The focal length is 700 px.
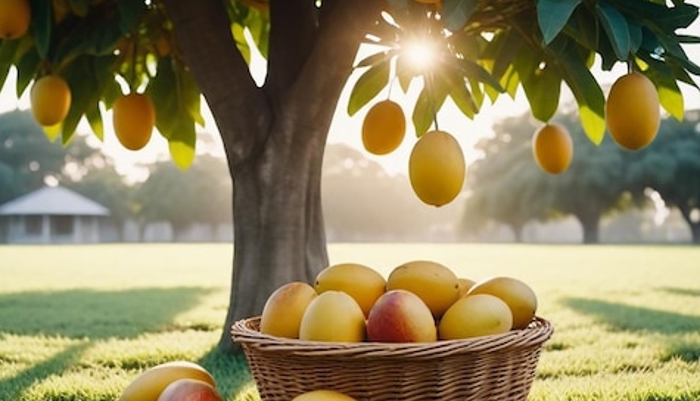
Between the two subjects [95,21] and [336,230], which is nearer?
[95,21]

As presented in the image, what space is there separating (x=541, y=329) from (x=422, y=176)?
2.04 ft

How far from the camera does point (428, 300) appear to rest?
2.32 meters

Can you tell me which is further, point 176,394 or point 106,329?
point 106,329

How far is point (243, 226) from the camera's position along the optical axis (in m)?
3.50

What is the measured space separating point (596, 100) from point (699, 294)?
6.08m

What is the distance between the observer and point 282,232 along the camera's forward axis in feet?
11.3

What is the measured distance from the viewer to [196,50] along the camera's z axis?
332 centimetres

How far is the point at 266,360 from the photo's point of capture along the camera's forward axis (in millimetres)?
2145

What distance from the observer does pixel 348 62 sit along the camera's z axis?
338cm

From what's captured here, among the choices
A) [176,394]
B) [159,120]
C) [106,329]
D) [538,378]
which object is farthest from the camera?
[106,329]

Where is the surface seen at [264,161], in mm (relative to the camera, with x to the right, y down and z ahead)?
(-422, -192, 3425)

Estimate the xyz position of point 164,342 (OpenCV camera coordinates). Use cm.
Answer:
(-110, 84, 407)

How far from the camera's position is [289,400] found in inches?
84.3

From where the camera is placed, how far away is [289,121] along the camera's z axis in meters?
3.43

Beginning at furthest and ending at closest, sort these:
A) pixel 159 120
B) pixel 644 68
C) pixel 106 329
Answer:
pixel 106 329 > pixel 159 120 > pixel 644 68

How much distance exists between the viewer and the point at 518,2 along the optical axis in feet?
8.79

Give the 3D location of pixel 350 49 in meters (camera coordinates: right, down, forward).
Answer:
(0.00, -0.72, 3.34)

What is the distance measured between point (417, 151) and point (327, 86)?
1291mm

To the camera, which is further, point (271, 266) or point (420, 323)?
point (271, 266)

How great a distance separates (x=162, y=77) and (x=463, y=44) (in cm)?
171

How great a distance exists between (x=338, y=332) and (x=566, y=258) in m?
15.0

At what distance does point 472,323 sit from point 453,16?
0.91m
